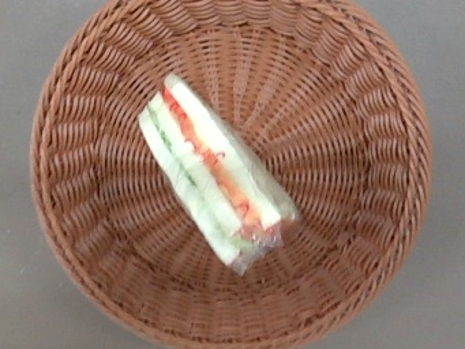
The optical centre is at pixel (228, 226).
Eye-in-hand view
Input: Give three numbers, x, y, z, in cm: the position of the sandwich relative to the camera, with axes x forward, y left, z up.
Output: (34.1, 0.8, 3.4)
